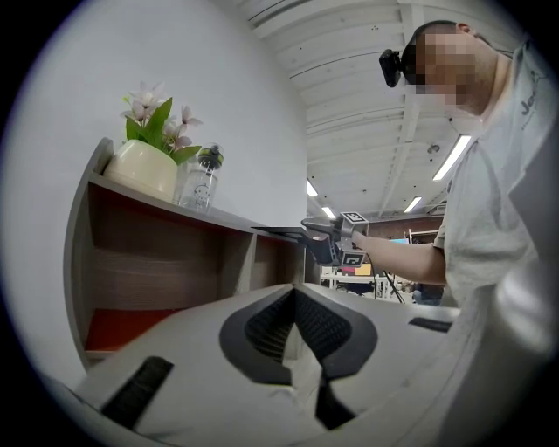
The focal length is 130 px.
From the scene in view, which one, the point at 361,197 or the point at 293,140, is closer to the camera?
the point at 293,140

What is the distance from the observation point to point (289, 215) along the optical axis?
2.406ft

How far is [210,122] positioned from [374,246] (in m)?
0.592

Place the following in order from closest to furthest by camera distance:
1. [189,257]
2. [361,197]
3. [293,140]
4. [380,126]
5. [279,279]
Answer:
[189,257]
[279,279]
[293,140]
[380,126]
[361,197]

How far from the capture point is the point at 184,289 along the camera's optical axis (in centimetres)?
24.1

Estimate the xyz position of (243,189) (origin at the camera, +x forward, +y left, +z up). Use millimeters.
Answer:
(448, 144, 117)

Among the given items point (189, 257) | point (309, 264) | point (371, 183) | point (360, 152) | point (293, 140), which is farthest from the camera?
point (371, 183)

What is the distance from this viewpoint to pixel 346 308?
62mm

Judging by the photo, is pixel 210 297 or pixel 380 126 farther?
pixel 380 126

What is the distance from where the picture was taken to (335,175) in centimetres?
268.1

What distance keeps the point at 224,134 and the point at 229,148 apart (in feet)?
0.184

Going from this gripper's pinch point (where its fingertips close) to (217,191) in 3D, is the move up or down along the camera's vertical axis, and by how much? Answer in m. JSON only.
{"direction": "up", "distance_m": 0.142}

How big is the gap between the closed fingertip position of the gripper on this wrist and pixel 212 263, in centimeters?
28.8

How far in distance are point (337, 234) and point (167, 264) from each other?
0.399m

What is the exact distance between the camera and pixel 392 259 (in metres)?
0.264

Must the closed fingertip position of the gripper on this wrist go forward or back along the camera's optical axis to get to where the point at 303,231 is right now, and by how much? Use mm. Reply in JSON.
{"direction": "forward", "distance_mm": 235}

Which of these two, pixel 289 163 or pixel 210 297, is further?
pixel 289 163

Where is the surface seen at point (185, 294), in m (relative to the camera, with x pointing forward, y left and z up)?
(0.240, 0.227, -0.169)

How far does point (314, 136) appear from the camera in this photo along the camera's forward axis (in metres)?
1.782

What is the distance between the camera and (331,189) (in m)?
3.260

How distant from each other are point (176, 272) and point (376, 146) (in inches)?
106.05

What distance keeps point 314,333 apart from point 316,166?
274.1 cm

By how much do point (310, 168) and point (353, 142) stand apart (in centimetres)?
95.9

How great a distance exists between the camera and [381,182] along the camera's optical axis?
8.731 feet

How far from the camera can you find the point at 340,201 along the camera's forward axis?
3.872 metres

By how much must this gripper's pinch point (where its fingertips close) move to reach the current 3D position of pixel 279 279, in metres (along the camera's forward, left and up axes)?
(0.401, 0.024, -0.184)

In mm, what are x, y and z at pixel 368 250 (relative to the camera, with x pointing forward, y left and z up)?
(288, -207, -70)
